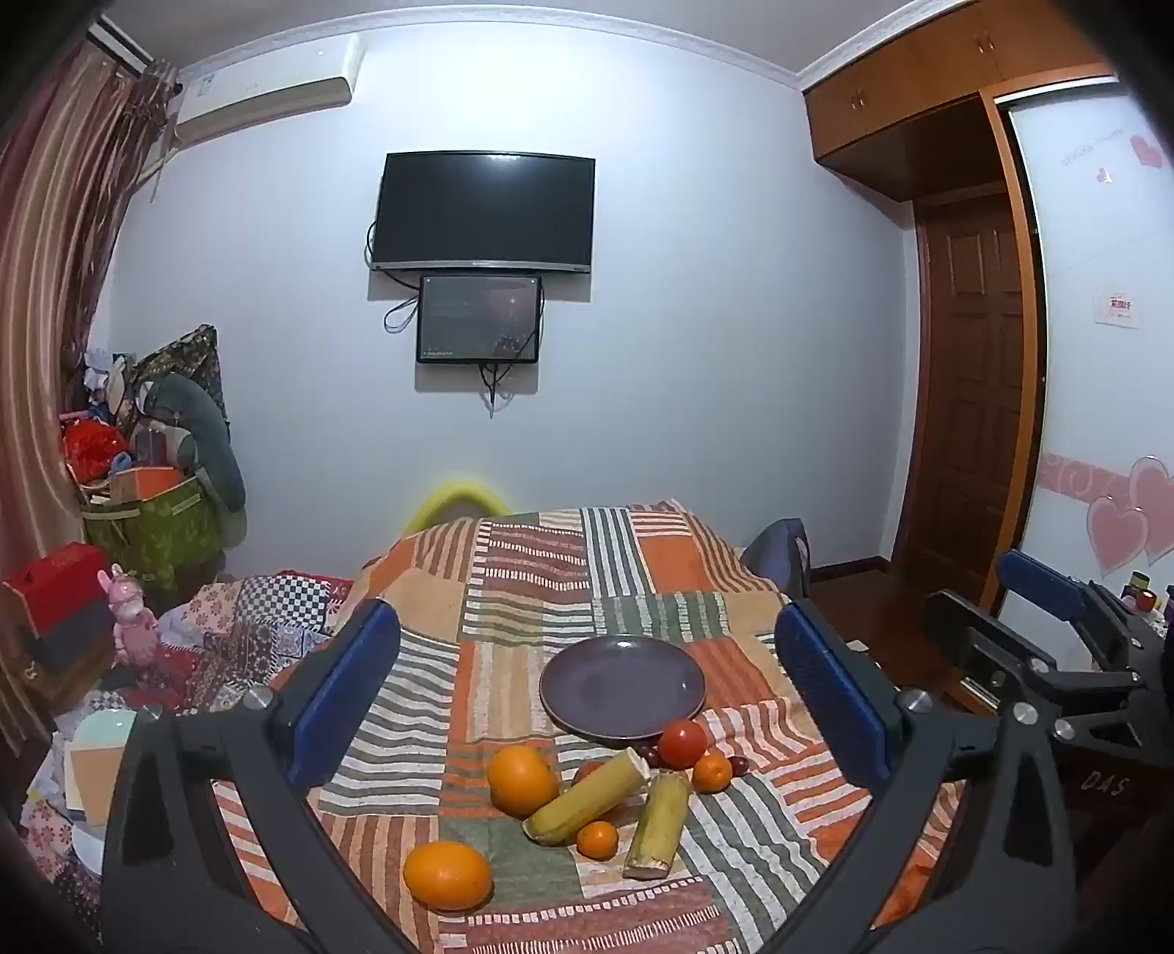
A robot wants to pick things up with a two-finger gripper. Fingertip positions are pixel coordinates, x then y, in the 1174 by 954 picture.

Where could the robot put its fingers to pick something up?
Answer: [[597, 763], [639, 812]]

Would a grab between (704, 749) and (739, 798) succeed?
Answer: No

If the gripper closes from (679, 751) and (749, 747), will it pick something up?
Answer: No

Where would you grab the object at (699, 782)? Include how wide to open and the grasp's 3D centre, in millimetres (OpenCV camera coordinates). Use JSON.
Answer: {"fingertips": [[679, 786], [758, 756]], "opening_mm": 87, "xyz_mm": [122, 276, 338]}

